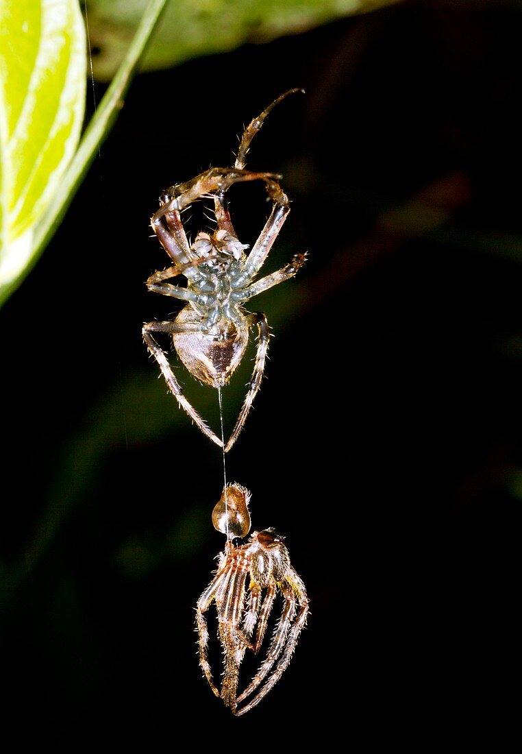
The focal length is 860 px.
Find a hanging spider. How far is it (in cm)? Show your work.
Pixel: (218, 282)
Edges: (203, 430), (281, 95)
Size in pixels = √((281 - 203)² + (430 - 95)²) = 344 px
Real size ≈ 3.5 cm
Distance from the camera = focal length · real size / size in pixels = 860 · 3.5 / 344 = 8.8 cm
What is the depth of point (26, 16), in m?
0.06
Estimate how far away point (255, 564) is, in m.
0.10
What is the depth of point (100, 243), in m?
0.12
